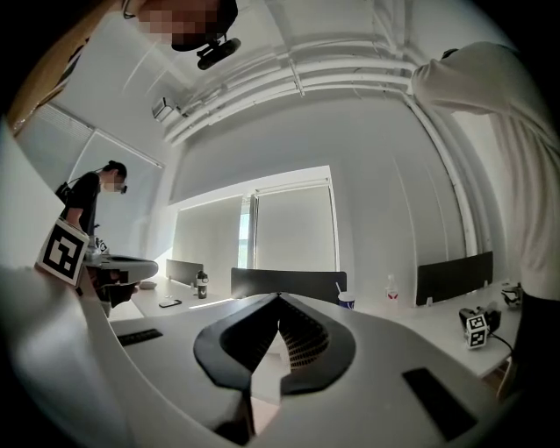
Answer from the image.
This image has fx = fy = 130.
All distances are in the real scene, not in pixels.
<question>How far are the point at column 218, row 284 and the point at column 222, row 275 from each other? Answer in a sentence.</question>
<answer>Measured in 3D, the distance from the point at column 218, row 284 to the point at column 222, row 275 is 0.108 meters.</answer>
<question>Estimate how far from the lens the point at column 239, row 133 is. Answer in a sentence.</question>
<answer>The camera sees the point at column 239, row 133 at a depth of 1.391 meters.</answer>
<question>does the point at column 222, row 275 sit further than 2 meters away from the lens
Yes or no?</question>
<answer>no</answer>
<question>How far away does the point at column 384, row 302 sit from the point where this was shot? Answer in a sentence.</question>
<answer>The point at column 384, row 302 appears at a camera distance of 0.514 meters.</answer>
